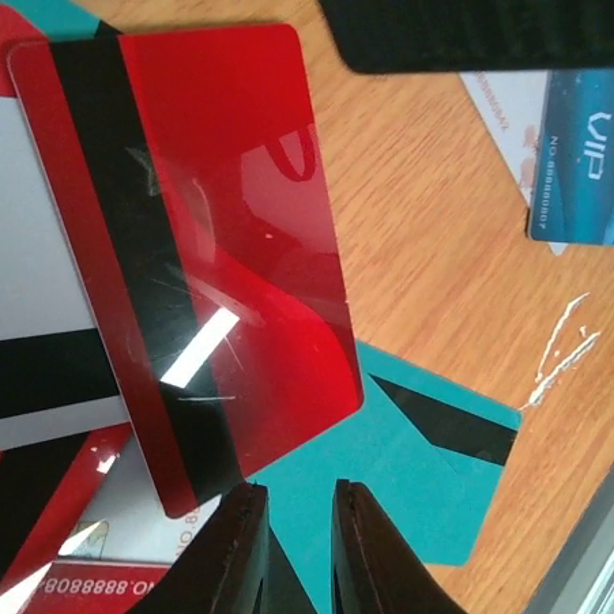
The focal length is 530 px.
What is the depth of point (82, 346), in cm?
8.9
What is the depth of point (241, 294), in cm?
10.5
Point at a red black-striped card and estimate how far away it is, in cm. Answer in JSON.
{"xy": [179, 146], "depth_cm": 9.3}
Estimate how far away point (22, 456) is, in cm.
8.7
